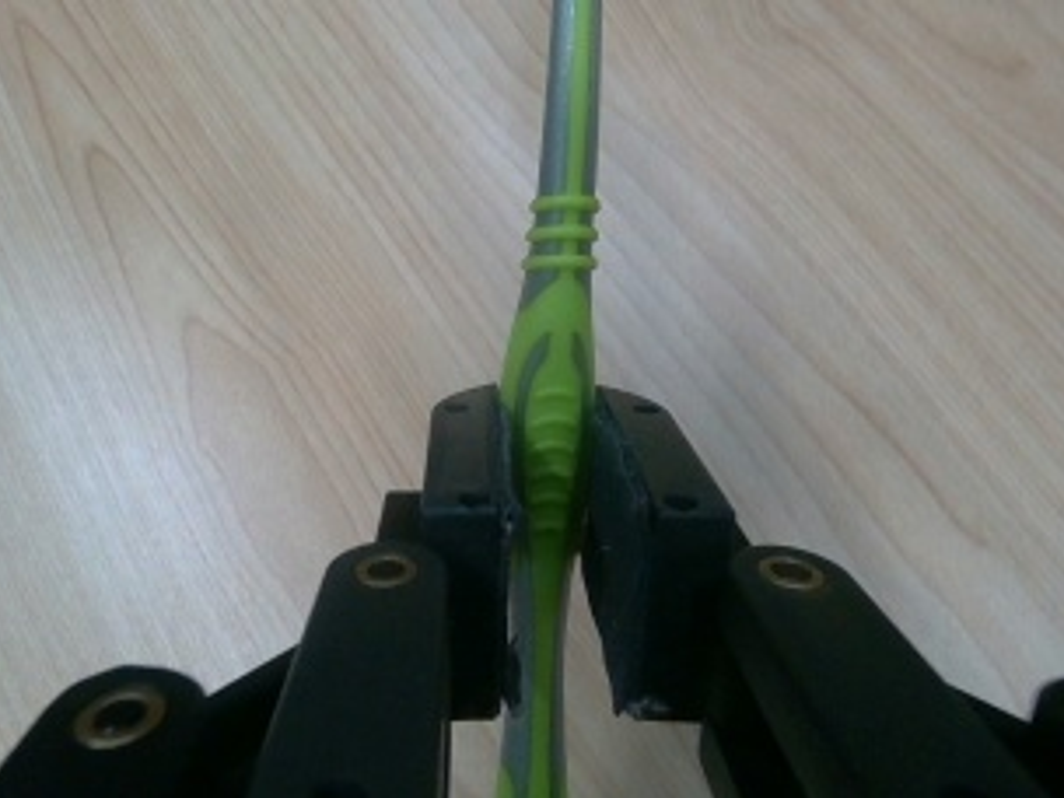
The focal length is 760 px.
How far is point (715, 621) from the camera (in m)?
0.076
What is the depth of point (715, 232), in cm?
19.4
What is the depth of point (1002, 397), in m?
0.181
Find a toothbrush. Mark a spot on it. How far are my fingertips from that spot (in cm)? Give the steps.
Where the fingertips would meet: pixel (528, 463), depth ≈ 11.2 cm
Toothbrush: pixel (554, 369), depth ≈ 9.5 cm
Forward = object depth - fingertip depth = 9.5 - 11.2 = -1.7 cm
Right of the fingertips ≈ 0.2 cm
Down from the fingertips ≈ -1.3 cm
Straight-line distance = √(forward² + right² + down²) = √((-1.7)² + 0.2² + (-1.3)²) = 2.1 cm
